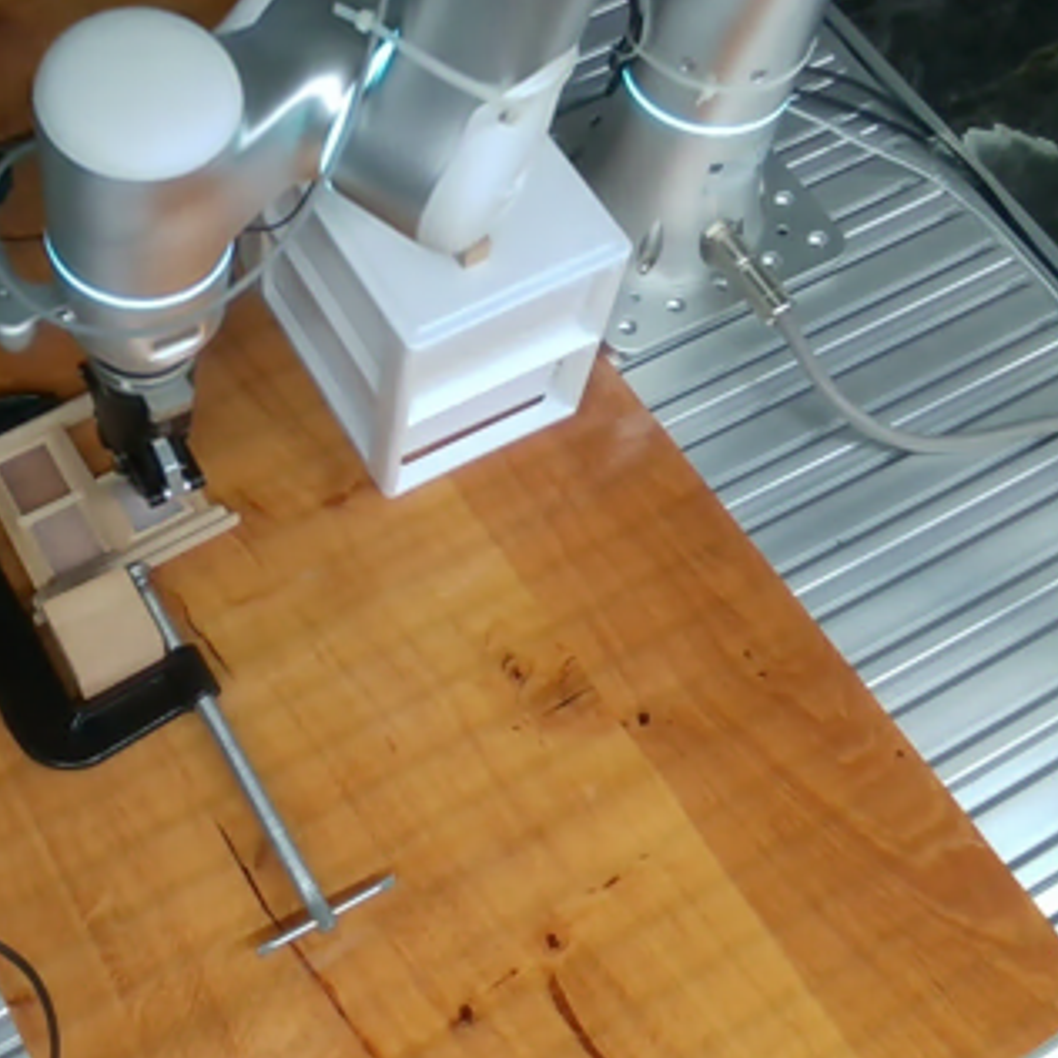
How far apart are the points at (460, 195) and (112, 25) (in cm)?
18.8
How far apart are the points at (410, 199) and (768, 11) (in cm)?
36.4
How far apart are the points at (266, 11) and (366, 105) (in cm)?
6.6
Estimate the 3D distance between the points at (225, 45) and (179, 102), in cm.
3.7
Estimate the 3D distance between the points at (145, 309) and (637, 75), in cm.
46.7
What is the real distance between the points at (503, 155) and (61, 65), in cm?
21.6
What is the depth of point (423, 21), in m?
0.721
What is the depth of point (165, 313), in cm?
81.6
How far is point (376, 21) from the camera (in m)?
0.761
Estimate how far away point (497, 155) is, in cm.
74.3
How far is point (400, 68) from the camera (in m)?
0.741
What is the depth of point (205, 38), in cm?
68.0
